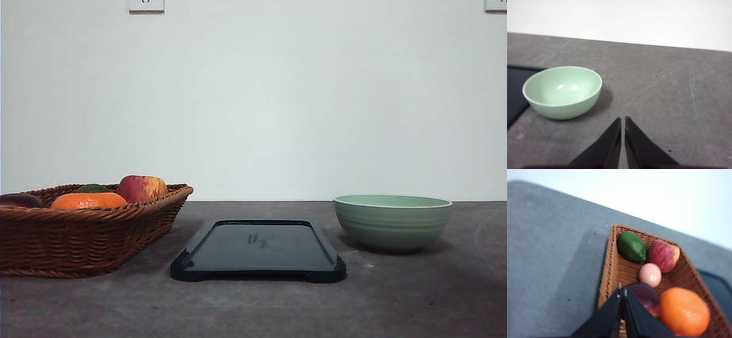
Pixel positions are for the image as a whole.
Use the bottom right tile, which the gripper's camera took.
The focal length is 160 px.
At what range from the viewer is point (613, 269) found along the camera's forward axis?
0.251 m

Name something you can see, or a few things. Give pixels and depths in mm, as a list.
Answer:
- green avocado-like fruit (631, 247): 356 mm
- dark purple fruit (644, 297): 209 mm
- egg (650, 274): 298 mm
- basket (609, 264): 252 mm
- red apple (663, 255): 347 mm
- orange (684, 310): 221 mm

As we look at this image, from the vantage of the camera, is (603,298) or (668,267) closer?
(603,298)

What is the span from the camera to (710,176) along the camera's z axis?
0.638 m

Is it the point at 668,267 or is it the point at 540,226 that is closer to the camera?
the point at 668,267

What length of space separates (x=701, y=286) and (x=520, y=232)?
389mm

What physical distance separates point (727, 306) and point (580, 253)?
0.369 meters

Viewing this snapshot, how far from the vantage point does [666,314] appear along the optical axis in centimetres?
22.8

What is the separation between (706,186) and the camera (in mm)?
661

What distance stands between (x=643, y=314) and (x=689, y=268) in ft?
0.974

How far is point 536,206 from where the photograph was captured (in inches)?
18.78

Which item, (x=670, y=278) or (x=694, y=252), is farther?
(x=694, y=252)

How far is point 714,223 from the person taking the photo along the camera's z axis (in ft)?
2.477

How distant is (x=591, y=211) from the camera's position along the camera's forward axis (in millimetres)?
602

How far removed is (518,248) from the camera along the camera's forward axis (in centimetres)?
30.6

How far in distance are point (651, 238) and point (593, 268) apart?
0.586 feet

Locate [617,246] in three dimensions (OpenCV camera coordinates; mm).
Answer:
(-15, -16, 381)

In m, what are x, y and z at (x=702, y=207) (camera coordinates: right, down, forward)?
(0.349, -0.202, 0.710)
